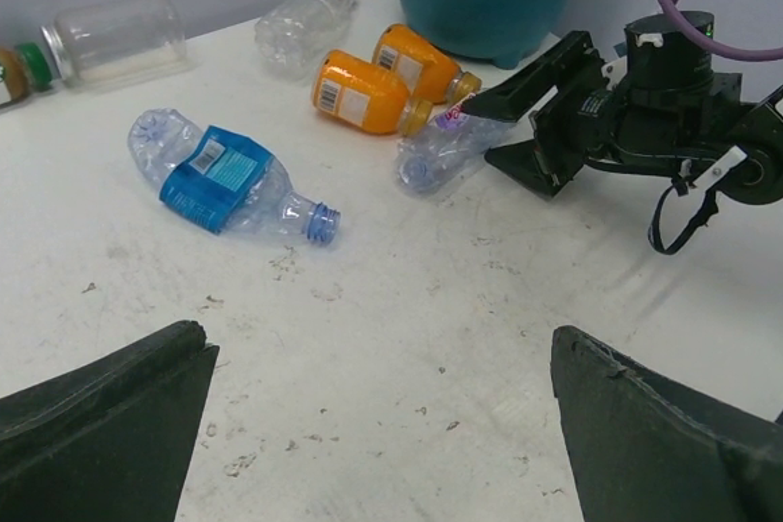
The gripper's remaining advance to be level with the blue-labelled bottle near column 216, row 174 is 30.4 centimetres.
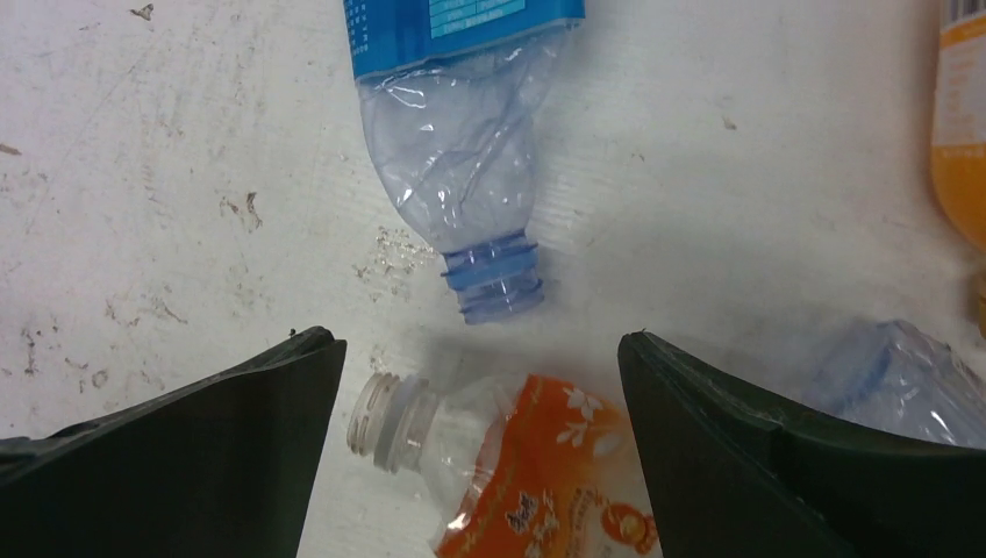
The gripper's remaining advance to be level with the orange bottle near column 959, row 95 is 4.0 centimetres.
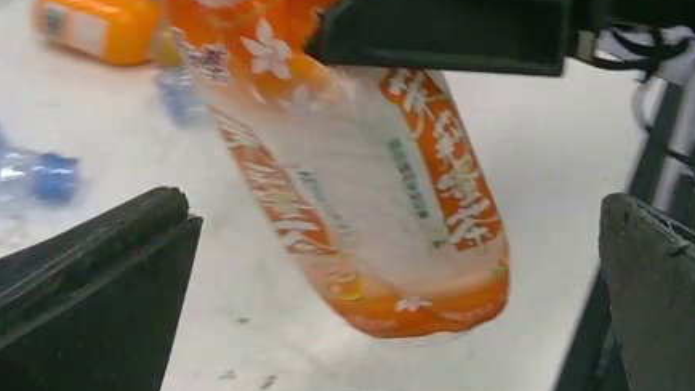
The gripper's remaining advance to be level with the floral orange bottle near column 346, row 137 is 4.1 centimetres.
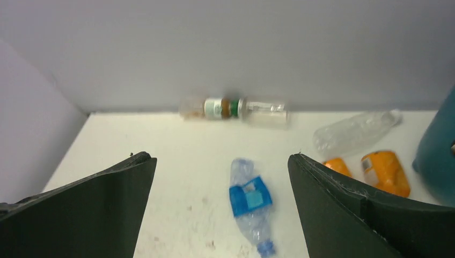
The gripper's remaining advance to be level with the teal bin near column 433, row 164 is 12.2 centimetres.
